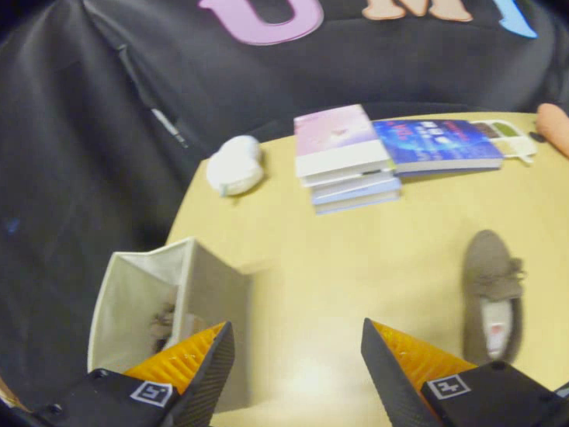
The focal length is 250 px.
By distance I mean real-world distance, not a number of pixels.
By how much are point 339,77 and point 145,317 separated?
2.717ft

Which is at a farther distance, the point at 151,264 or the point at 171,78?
the point at 171,78

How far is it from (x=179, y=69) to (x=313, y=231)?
0.70m

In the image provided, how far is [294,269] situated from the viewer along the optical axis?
416 millimetres

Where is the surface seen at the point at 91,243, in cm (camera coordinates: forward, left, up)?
(50.8, 49.5, -7.3)

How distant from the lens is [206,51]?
0.58m

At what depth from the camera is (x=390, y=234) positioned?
1.308 feet

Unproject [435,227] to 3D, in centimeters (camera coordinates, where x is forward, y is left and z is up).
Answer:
(37.5, -25.4, -2.3)

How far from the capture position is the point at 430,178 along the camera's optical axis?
44.5cm

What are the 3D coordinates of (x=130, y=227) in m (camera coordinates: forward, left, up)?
(0.640, 0.448, -0.035)

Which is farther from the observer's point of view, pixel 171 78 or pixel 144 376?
pixel 171 78

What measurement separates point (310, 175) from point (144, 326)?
426mm

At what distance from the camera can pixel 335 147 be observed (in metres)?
0.45

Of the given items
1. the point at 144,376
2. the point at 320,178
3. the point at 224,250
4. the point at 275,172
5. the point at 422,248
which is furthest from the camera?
the point at 275,172

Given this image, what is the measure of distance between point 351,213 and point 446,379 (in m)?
0.41

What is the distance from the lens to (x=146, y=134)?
697 millimetres

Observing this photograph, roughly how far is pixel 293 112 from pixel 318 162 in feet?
1.39

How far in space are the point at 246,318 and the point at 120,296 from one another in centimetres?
22.2

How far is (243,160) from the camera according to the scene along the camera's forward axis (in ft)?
1.82

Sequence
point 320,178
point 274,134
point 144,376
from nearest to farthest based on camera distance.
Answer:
point 144,376
point 320,178
point 274,134

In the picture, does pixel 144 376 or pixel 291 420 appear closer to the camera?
pixel 144 376

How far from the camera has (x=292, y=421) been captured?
237mm

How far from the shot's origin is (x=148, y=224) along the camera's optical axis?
71.6 cm
